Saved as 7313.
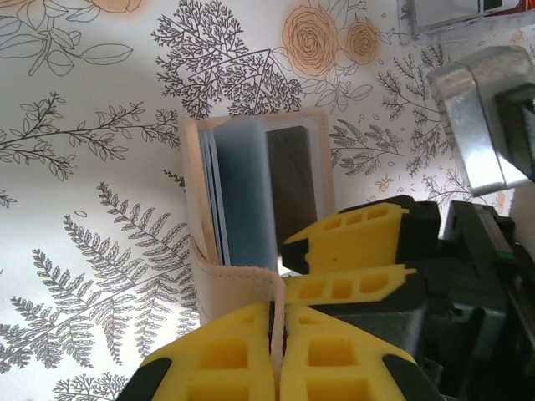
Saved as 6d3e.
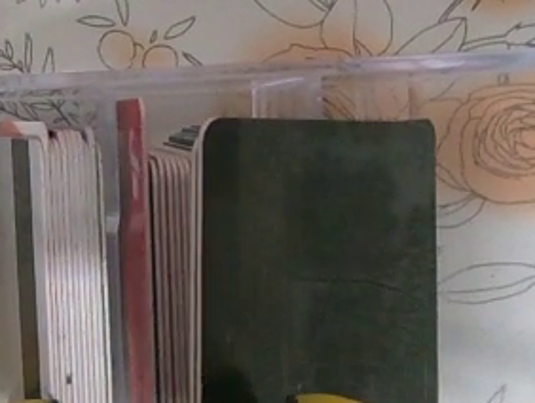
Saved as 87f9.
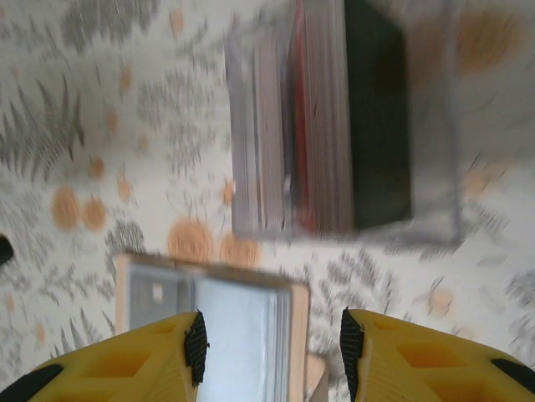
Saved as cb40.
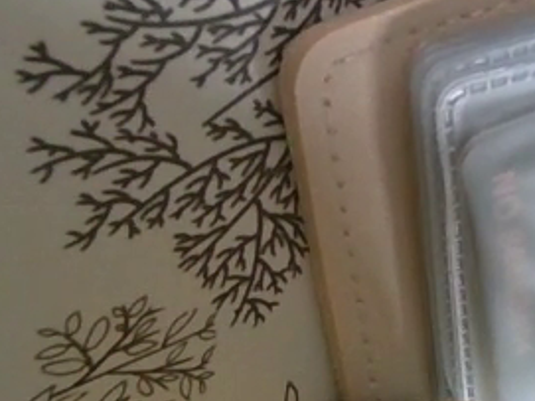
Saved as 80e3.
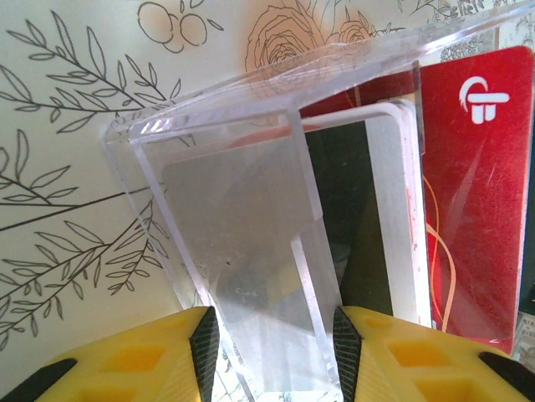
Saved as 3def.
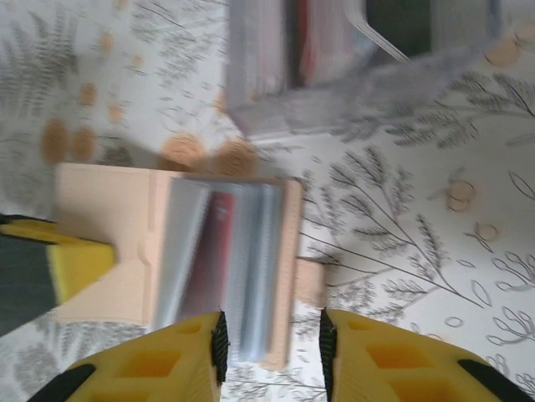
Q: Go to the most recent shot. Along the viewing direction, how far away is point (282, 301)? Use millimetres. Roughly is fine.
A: 178
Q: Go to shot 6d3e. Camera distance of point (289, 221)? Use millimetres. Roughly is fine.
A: 107
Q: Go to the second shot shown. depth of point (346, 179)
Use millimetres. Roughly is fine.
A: 110
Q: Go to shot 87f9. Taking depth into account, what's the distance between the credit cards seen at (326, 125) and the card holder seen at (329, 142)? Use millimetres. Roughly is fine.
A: 6
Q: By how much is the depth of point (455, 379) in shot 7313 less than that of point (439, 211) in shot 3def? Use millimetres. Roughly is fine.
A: 38
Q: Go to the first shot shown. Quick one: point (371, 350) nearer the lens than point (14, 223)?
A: yes
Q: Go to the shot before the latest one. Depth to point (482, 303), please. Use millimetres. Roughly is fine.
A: 96
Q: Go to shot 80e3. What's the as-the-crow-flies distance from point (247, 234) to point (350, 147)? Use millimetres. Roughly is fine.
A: 31
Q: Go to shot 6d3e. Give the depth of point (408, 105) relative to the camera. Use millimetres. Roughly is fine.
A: 166
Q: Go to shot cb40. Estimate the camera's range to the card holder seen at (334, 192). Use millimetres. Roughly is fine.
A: 76
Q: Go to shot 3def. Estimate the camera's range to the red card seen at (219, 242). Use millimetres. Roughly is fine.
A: 162
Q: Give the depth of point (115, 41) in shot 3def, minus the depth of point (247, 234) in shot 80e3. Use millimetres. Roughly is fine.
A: 168
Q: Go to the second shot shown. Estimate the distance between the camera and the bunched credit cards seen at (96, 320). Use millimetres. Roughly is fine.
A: 116
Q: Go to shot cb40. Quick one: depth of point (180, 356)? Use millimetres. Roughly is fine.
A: 77
